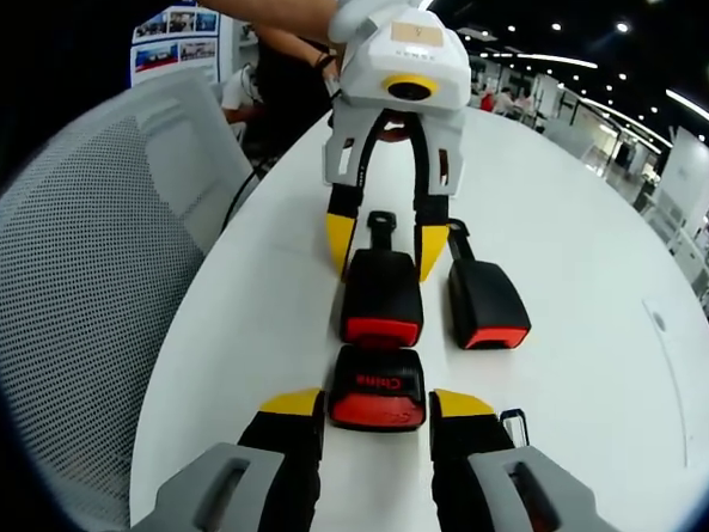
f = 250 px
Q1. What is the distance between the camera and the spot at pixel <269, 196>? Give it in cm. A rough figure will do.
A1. 30

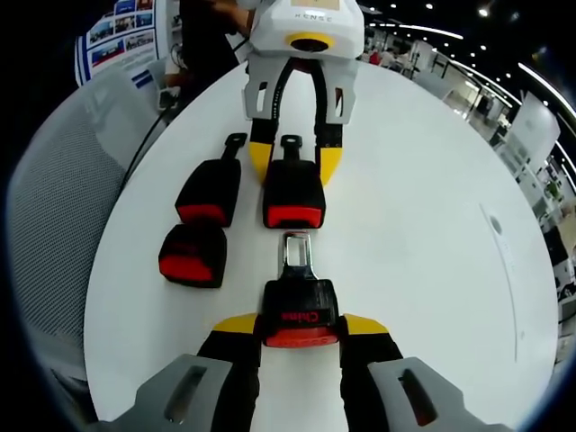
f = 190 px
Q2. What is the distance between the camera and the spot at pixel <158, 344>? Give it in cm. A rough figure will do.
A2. 11

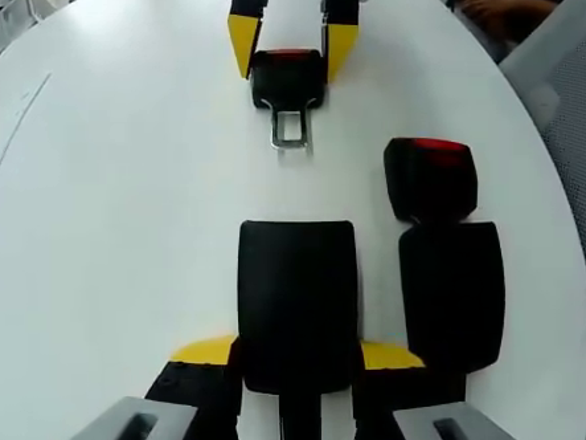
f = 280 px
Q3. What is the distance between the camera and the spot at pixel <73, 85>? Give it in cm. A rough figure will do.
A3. 21

